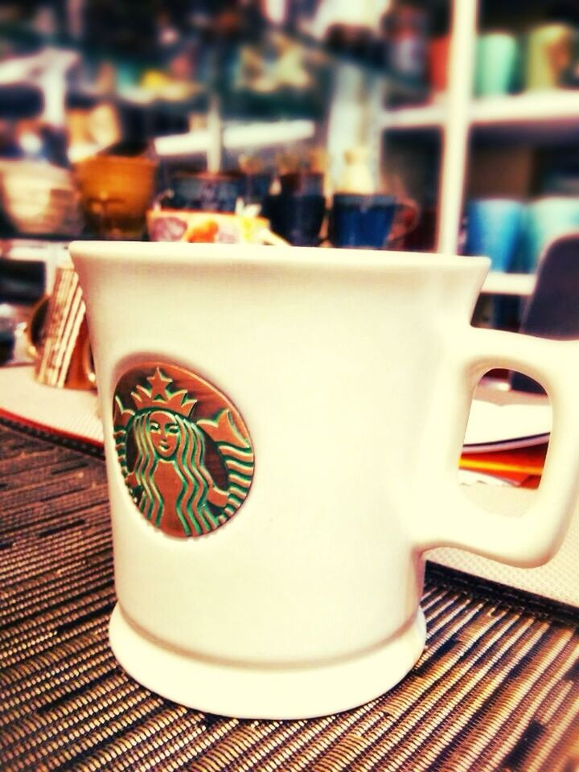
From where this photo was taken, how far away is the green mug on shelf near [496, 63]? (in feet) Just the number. 5.8
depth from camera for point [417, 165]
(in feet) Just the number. 6.8
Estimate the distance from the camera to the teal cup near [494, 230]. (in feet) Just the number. 5.7
